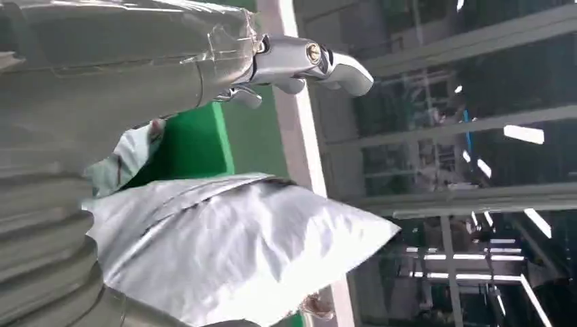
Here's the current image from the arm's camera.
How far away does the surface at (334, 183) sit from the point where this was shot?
1909 millimeters

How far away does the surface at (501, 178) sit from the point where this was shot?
1553 millimeters

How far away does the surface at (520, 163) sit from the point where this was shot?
1511 millimeters

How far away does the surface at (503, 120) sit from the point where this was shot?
1525 millimeters

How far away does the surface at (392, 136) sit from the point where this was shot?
1744 millimeters

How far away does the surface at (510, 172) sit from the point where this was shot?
1533 millimeters

